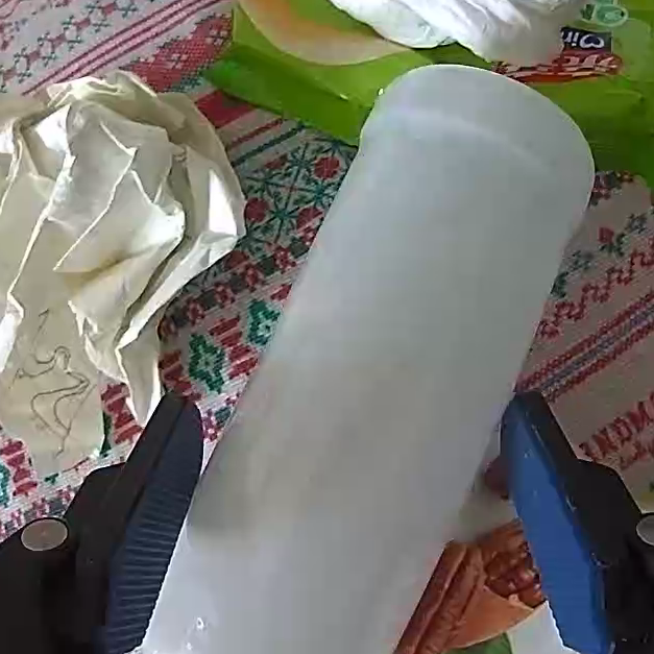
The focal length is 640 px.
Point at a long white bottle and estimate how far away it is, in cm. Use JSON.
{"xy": [348, 456], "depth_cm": 9.4}
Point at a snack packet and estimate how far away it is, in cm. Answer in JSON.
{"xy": [296, 56], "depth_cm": 16.3}
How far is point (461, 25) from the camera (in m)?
0.142
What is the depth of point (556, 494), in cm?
8.4
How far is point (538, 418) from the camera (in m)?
0.101
